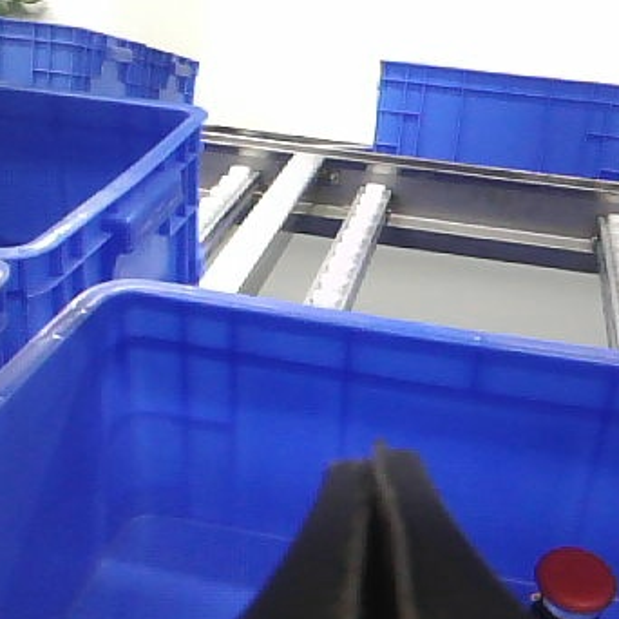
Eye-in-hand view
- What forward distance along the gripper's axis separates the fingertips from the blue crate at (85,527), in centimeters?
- Around 32 centimeters forward.
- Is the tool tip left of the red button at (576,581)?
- Yep.
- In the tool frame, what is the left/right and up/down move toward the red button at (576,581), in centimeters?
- The gripper should go 10 centimeters to the right and 22 centimeters down.
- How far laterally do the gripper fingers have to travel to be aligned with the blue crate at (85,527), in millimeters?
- 156 millimeters to the left, roughly.
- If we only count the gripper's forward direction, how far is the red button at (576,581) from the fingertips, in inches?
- Around 10 inches forward.
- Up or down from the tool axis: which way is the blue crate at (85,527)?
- The gripper should go down.
